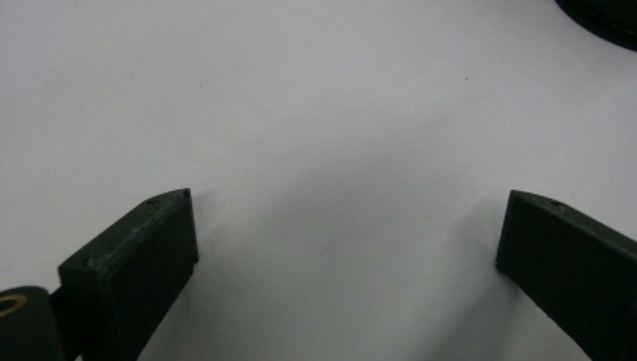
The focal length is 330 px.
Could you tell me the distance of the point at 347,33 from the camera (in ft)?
0.454

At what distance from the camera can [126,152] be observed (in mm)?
106

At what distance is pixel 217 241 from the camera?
92mm

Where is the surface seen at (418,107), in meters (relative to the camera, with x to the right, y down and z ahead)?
(0.039, -0.029, 0.127)

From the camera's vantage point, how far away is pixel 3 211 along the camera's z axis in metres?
0.098

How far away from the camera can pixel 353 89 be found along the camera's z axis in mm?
132

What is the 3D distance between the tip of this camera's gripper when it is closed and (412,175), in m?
0.025

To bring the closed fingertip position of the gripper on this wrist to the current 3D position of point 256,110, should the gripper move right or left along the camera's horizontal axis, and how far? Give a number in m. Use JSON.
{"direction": "left", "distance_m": 0.032}

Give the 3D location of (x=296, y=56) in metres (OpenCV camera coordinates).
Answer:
(-0.009, -0.050, 0.132)

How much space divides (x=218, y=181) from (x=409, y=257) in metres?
0.064

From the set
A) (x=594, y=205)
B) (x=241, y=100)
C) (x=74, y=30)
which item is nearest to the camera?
(x=594, y=205)

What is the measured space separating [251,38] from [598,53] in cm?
14.8

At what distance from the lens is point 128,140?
4.31 inches

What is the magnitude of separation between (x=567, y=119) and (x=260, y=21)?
12.9 centimetres

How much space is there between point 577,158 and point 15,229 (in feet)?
0.592

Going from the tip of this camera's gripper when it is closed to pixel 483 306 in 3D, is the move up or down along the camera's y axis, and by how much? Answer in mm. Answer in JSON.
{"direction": "down", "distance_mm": 28}

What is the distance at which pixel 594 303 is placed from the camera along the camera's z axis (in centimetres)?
6.6

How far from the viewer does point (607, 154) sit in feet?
0.386

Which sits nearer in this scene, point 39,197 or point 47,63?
point 39,197

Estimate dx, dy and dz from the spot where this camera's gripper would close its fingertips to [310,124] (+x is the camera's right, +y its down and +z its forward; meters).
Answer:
(-0.013, -0.029, 0.012)

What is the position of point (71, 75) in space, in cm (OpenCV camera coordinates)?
(-9.7, -4.1, 12.7)

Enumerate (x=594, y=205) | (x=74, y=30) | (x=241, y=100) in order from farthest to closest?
(x=74, y=30), (x=241, y=100), (x=594, y=205)

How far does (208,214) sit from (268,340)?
3.9 cm

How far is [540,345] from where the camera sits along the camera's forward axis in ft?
0.269

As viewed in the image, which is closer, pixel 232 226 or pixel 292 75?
pixel 232 226

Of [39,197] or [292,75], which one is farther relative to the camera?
[292,75]
